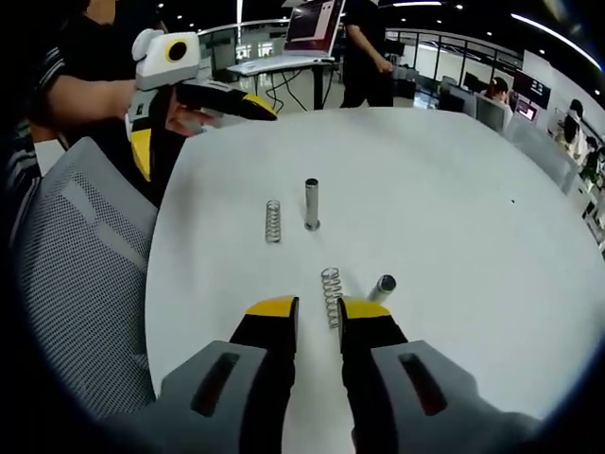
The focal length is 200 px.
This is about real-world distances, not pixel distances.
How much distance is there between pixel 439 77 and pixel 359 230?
539.3 cm

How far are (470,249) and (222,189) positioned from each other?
341 millimetres

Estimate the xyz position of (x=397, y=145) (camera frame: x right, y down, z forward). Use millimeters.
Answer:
(188, -160, 387)

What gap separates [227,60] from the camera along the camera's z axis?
3388 mm

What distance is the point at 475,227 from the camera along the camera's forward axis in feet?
0.692

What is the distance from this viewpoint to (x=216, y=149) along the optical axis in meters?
0.374

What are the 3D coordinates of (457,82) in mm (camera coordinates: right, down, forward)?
(3266, -3042, 2770)

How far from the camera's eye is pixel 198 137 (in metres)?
0.446

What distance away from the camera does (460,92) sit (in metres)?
2.499

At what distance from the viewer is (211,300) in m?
0.150

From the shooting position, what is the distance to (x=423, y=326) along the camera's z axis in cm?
13.0

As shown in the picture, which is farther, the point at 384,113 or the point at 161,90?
the point at 384,113

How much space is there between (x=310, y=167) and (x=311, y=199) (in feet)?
0.438

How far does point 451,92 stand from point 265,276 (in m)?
4.585

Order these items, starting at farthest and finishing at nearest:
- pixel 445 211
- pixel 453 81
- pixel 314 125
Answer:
pixel 453 81
pixel 314 125
pixel 445 211

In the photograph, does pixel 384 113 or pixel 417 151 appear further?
pixel 384 113

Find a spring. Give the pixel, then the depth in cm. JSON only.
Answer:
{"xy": [330, 284], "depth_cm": 16.6}

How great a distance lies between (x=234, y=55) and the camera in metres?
3.361
